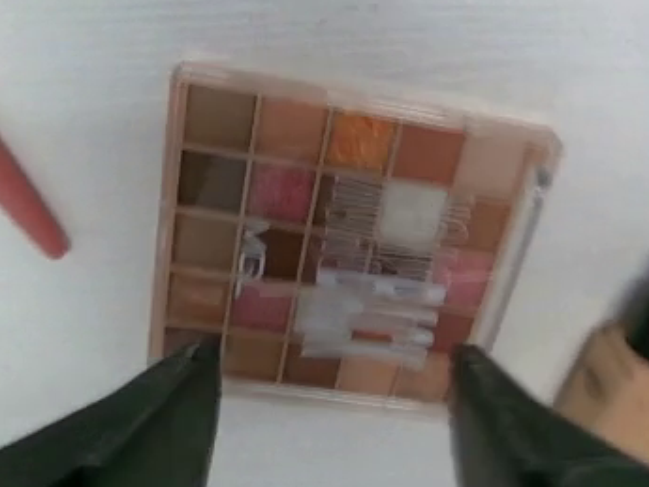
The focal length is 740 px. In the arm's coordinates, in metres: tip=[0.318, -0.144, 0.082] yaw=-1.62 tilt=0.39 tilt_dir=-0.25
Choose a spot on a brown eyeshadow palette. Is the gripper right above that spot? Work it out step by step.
Brown eyeshadow palette: pixel (345, 234)
Going straight down, the gripper lands at: (321, 215)
Error right in the image ≈ 0.006 m
Error up in the image ≈ -0.006 m
Image right, in the arm's axes = (cos(yaw), sin(yaw)) = (cos(-1.62), sin(-1.62)) = (-0.049, -0.999)
Image up, in the arm's axes = (-sin(yaw), cos(yaw)) = (0.999, -0.049)
Move = error right · image right + error up · image up = 0.006 · (-0.049, -0.999) + (-0.006) · (0.999, -0.049) = (-0.006, -0.006) m
New position = tip + move = (0.318, -0.144) + (-0.006, -0.006) = (0.312, -0.150) m
Distance to move = √((-0.006)² + (-0.006)²) = 0.008 m
Lined up (within 0.02 m)? 0.008 < 0.02, so yes
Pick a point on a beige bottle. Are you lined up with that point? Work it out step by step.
Beige bottle: pixel (633, 388)
Going straight down, the gripper lands at: (321, 215)
Error right in the image ≈ 0.092 m
Error up in the image ≈ -0.050 m
Image right, in the arm's axes = (cos(yaw), sin(yaw)) = (cos(-1.62), sin(-1.62)) = (-0.049, -0.999)
Image up, in the arm's axes = (-sin(yaw), cos(yaw)) = (0.999, -0.049)
Move = error right · image right + error up · image up = 0.092 · (-0.049, -0.999) + (-0.050) · (0.999, -0.049) = (-0.054, -0.089) m
New position = tip + move = (0.318, -0.144) + (-0.054, -0.089) = (0.264, -0.233) m
Distance to move = √((-0.054)² + (-0.089)²) = 0.104 m
Lined up (within 0.02 m)? 0.104 ≥ 0.02, so no
